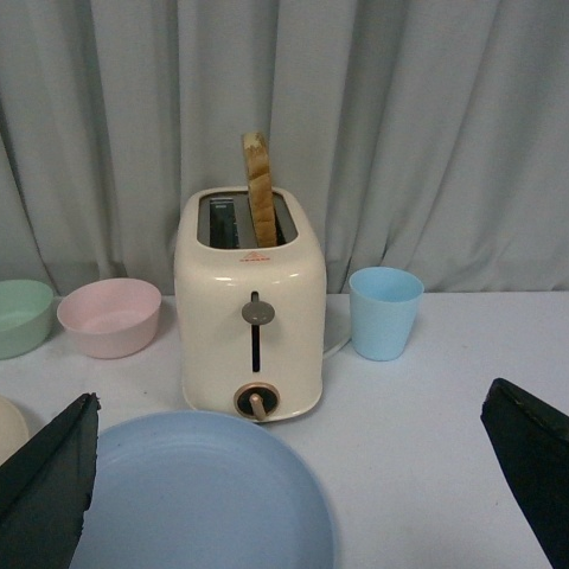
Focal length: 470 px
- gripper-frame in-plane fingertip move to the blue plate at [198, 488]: Left 37 mm, down 255 mm.
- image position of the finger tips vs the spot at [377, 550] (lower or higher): Higher.
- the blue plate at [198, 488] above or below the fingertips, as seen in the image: Below.
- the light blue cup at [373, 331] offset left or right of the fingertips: Right 136 mm.
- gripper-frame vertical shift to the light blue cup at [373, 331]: Down 213 mm.
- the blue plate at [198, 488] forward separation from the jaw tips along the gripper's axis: 169 mm.
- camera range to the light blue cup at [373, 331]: 490 mm.
